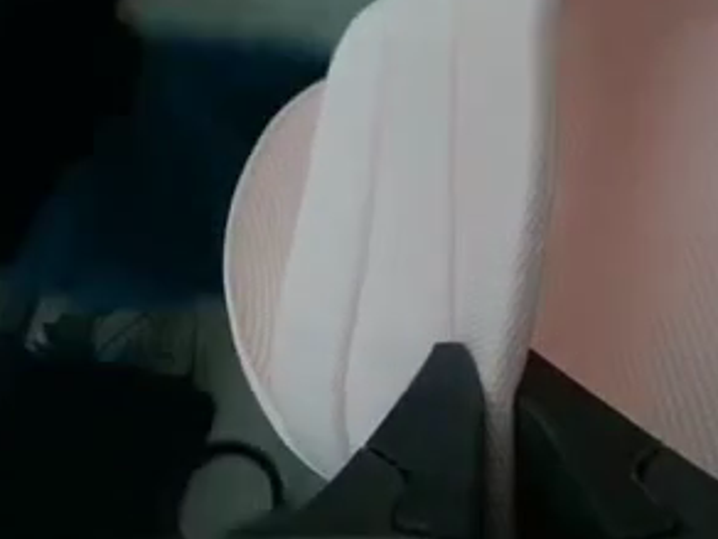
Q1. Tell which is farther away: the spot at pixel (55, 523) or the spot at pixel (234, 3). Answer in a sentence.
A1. My answer is the spot at pixel (234, 3).

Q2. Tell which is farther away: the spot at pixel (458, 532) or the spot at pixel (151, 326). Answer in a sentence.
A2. My answer is the spot at pixel (151, 326).

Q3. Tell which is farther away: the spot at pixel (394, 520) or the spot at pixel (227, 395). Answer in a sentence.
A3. My answer is the spot at pixel (227, 395).

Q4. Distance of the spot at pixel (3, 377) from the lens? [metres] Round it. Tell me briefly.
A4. 1.9 metres.

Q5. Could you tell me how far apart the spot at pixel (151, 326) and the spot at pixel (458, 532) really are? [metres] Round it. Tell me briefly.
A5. Estimated: 2.6 metres.

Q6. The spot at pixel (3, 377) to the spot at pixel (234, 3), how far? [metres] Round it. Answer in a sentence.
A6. It's about 1.8 metres.

